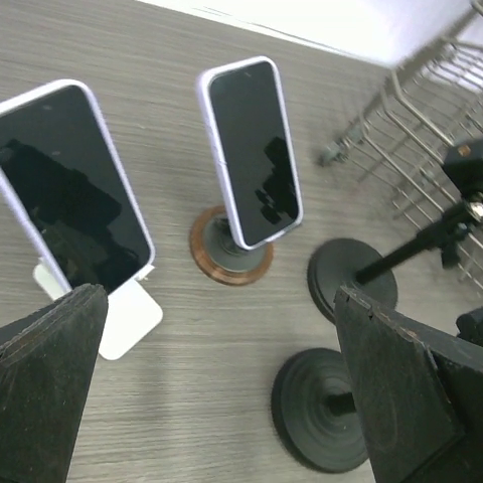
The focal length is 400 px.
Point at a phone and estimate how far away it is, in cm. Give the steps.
Location: (242, 103)
Opposite edges: (233, 63), (276, 237)
Size in pixels = √((276 - 233)² + (237 - 63)²) = 179 px
Actual size ≈ 15.0 cm
Distance = focal length × actual size / size in pixels = 400 × 15.0 / 179 = 33.5 cm
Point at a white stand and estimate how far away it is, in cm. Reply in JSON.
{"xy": [134, 314], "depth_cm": 35.8}
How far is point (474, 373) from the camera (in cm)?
6.5
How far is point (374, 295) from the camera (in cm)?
43.8
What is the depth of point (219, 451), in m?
0.338
